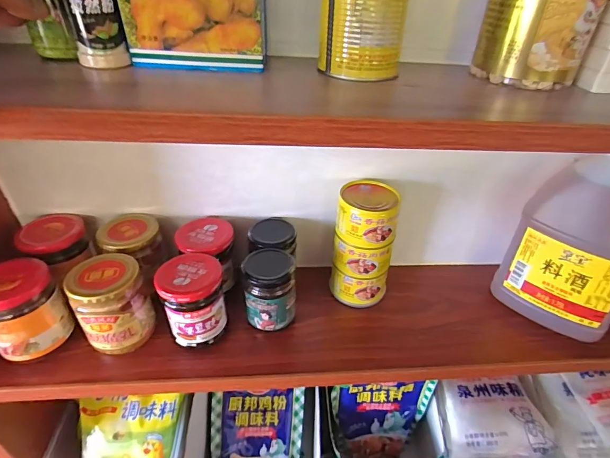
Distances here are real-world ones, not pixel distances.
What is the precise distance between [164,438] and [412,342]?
0.369m

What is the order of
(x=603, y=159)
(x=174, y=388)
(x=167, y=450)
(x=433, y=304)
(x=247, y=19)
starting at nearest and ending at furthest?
(x=247, y=19) < (x=603, y=159) < (x=174, y=388) < (x=433, y=304) < (x=167, y=450)

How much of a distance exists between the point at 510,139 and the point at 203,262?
0.312 m

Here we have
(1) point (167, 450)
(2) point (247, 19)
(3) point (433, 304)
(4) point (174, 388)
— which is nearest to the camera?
(2) point (247, 19)

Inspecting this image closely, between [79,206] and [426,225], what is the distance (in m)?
0.442

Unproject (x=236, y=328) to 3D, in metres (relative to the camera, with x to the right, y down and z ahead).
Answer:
(-0.079, 0.116, 0.446)

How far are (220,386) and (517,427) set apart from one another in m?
0.385

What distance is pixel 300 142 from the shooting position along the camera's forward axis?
0.241m

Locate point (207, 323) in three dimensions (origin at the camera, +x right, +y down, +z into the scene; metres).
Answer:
(-0.102, 0.100, 0.405)

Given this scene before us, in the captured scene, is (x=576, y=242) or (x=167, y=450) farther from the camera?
(x=167, y=450)

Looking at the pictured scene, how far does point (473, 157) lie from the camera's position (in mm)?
440

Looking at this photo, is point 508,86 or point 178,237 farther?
point 178,237

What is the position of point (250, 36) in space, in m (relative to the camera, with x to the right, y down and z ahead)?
(-0.042, -0.153, 0.302)

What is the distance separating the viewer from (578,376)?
0.505 meters

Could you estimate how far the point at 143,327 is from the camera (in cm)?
41.4

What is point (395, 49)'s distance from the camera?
11.90 inches

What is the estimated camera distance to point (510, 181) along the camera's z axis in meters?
0.455

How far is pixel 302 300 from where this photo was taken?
480 millimetres

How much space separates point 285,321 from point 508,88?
32.6 cm

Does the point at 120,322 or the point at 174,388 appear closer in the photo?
the point at 120,322

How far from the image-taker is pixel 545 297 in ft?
1.390

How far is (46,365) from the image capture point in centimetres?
41.6

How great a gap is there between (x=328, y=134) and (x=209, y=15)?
14.6 centimetres
